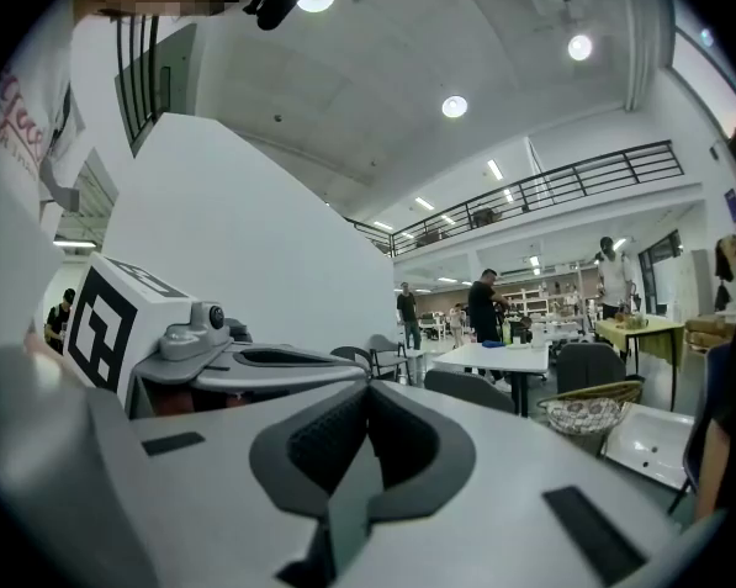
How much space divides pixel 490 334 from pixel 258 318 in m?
2.737

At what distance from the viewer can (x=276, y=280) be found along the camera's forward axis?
190.8 centimetres

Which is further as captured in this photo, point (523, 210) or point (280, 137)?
point (280, 137)

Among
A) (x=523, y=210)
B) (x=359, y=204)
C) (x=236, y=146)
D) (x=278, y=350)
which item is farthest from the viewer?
(x=359, y=204)

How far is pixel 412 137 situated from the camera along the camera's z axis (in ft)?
13.971

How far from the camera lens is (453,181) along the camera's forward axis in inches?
214.81

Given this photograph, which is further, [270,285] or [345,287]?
[345,287]

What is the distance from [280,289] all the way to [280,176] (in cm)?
148.7

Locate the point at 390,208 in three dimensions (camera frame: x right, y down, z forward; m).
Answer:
(0.914, -3.490, 7.214)

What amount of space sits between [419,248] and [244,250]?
4.168m

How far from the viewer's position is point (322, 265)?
2.370m

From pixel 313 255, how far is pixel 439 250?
10.988 feet

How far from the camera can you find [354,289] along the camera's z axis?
271.9 centimetres

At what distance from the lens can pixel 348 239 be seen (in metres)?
2.785

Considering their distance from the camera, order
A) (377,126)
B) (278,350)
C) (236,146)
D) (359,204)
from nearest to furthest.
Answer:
(278,350) → (236,146) → (377,126) → (359,204)

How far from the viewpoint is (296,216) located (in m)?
2.174

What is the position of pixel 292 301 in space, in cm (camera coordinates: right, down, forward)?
(-84.8, 8.6, 202.1)

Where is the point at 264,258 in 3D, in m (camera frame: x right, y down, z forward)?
(-1.105, -0.379, 1.823)

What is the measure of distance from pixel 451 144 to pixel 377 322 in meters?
4.909

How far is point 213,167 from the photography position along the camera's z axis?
1.414 metres

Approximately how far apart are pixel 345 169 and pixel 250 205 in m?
5.035

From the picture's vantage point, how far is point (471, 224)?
3.977 m
